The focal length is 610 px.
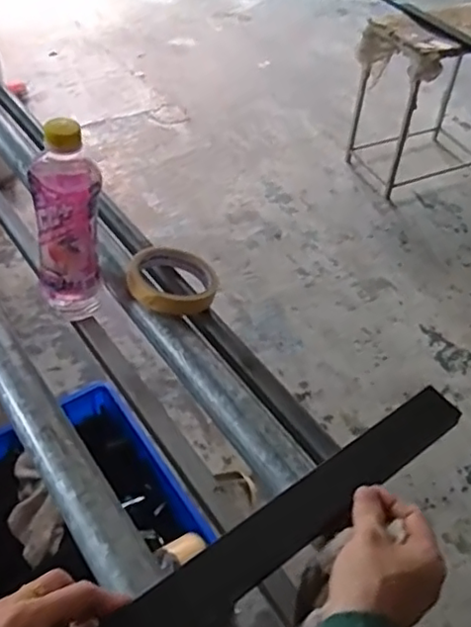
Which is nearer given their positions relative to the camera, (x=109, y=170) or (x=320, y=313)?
(x=320, y=313)

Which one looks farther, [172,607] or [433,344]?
[433,344]

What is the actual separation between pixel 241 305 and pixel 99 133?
1.20m

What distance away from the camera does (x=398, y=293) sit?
2.06m

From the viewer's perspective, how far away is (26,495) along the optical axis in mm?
1354

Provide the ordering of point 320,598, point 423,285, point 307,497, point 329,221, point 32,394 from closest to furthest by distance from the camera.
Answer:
point 320,598, point 307,497, point 32,394, point 423,285, point 329,221

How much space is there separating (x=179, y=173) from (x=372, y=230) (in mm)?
811

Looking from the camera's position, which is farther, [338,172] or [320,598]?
[338,172]

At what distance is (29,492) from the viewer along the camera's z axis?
1.35m

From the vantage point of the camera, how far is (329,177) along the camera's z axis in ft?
8.21

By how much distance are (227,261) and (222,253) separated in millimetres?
54

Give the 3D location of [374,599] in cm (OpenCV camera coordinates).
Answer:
(8.1, 16.6, 36.3)

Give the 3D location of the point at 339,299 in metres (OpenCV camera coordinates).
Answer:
(0.349, -0.050, 2.030)

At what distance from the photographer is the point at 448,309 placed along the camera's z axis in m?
2.02

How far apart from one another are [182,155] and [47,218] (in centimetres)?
223.4

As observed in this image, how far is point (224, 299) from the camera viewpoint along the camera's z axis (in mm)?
1926

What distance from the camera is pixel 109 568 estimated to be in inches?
17.63

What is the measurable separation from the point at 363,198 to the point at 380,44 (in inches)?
22.81

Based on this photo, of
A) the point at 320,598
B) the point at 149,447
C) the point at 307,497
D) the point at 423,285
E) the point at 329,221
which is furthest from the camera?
the point at 329,221

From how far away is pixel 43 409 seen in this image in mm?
533

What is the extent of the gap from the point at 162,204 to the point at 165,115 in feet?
2.17

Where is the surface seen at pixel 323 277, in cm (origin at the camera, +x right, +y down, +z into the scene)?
(30.7, -12.8, 212.5)

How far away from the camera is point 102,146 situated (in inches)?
101.52
